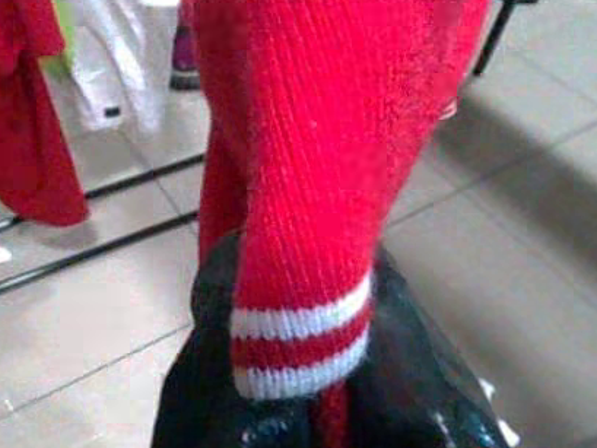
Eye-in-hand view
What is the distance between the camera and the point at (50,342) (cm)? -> Roughly 89.4 cm
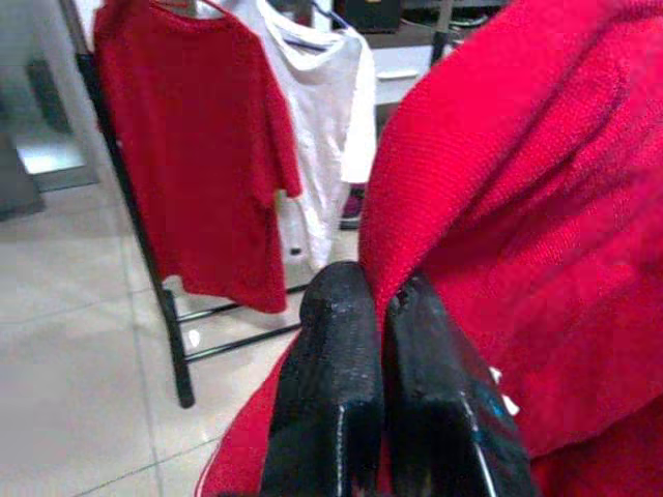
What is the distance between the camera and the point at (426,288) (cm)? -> Roughly 7.6 cm
